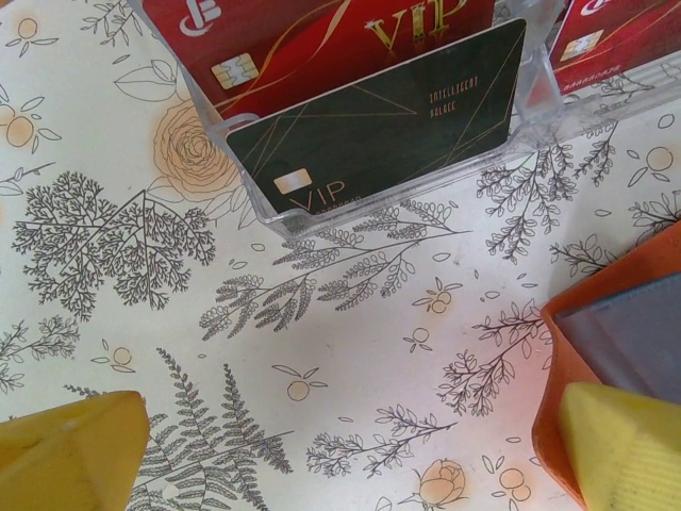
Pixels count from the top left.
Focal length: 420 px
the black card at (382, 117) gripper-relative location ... Right by 0.009 m, up by 0.056 m, forward by 0.055 m
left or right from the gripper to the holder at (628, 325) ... Right
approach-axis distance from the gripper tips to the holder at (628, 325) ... 0.047 m
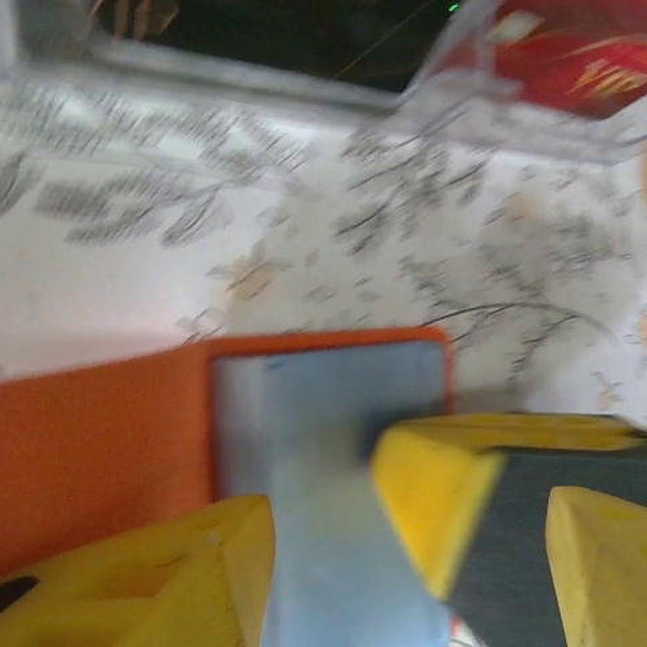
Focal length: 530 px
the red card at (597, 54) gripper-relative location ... Right by 0.056 m, up by 0.076 m, forward by 0.104 m
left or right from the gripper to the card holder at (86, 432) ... Left
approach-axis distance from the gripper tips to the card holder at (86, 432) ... 0.019 m
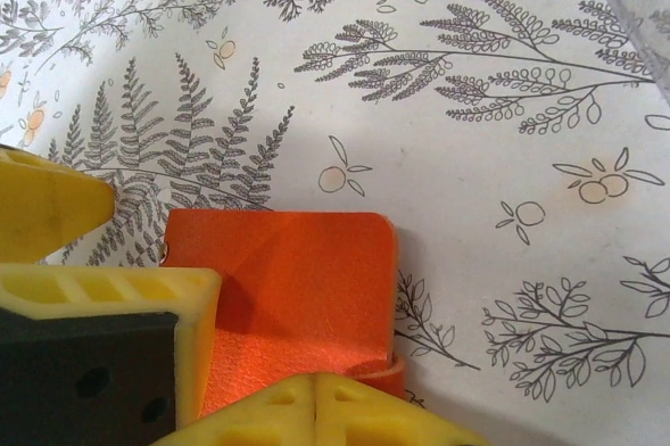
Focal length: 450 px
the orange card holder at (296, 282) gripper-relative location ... Left by 0.004 m, up by 0.014 m, forward by 0.025 m
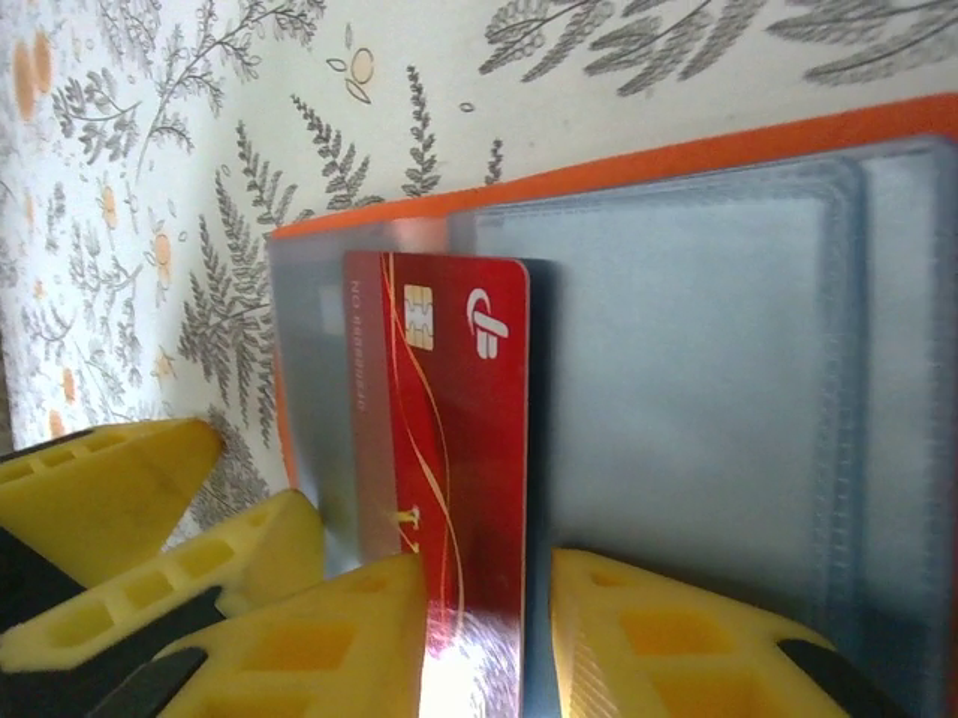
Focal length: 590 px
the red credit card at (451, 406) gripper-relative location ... Left by 0.007 m, up by 0.021 m, forward by 0.020 m
